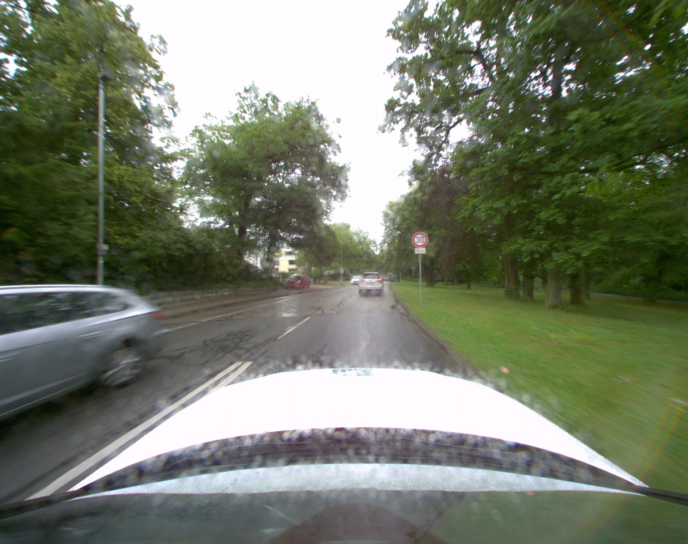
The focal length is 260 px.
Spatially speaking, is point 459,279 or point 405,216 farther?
point 459,279

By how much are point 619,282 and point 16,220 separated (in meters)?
42.2

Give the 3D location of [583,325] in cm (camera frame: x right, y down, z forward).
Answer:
(599, 138, 659)

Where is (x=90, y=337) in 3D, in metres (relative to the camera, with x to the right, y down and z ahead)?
(-3.14, 0.80, 3.13)

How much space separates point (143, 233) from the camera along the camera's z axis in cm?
1112

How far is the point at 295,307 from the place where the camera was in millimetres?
11749

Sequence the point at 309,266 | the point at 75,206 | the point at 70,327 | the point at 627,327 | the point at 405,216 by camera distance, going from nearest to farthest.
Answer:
the point at 70,327 → the point at 627,327 → the point at 75,206 → the point at 405,216 → the point at 309,266

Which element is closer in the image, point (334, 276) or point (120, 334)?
point (120, 334)

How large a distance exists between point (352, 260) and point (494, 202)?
213 feet

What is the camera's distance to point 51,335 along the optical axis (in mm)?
2792

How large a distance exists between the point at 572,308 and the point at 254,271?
22.3 metres

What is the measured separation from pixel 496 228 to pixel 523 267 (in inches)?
115

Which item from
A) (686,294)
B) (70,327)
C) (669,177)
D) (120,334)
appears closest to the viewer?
(70,327)

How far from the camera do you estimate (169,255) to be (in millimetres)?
12229

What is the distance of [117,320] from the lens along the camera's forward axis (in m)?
3.51

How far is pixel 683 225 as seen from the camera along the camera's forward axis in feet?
49.9

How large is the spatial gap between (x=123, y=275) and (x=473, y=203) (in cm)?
1560

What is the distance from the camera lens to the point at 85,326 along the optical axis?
10.1 ft

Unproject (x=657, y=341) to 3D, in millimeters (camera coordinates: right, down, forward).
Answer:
(6142, 1395, 5129)

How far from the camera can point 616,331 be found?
589 centimetres

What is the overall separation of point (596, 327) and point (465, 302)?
17.9 ft

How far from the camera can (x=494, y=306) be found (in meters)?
10.2

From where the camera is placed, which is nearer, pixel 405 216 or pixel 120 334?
pixel 120 334
